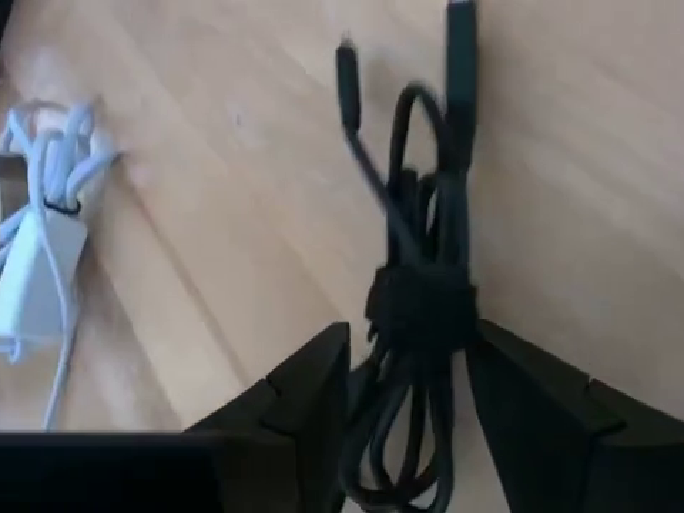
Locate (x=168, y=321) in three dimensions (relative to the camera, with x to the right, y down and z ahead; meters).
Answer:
(-0.074, 0.028, 0.201)

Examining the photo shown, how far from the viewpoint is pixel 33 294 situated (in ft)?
0.68

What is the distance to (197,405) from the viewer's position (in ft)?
0.61

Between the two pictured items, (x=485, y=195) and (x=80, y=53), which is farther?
(x=80, y=53)

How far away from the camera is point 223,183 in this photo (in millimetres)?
179

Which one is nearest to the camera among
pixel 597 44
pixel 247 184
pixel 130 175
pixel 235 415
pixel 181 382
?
pixel 235 415

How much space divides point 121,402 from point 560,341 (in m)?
0.20

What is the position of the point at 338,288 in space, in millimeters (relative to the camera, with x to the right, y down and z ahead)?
(-1, 10, 143)

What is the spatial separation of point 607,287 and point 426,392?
48 millimetres

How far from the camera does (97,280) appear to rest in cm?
24.1

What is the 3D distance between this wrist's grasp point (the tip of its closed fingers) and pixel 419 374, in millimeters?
10

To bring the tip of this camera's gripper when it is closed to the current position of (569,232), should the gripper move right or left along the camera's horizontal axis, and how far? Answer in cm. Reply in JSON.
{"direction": "right", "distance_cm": 3.6}

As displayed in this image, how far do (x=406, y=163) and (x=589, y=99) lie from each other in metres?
0.05

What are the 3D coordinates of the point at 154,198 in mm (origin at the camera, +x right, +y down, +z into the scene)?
(-83, -26, 209)

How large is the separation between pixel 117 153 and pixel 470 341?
0.20m

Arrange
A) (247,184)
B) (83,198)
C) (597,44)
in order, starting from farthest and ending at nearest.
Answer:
1. (83,198)
2. (247,184)
3. (597,44)

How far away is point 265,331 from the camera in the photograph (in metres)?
0.16

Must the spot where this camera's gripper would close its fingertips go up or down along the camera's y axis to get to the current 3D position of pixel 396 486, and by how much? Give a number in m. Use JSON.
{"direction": "down", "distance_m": 0.040}

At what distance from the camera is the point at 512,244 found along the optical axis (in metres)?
0.11

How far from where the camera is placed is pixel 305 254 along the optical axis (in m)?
0.15

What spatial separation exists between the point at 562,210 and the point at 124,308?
200 millimetres

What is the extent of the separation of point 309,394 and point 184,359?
14.1cm

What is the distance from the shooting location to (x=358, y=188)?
139 mm

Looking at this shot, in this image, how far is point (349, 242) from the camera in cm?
14.0

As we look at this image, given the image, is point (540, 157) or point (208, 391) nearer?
point (540, 157)

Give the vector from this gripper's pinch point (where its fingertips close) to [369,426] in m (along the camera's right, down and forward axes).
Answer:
(-0.008, 0.025, 0.009)
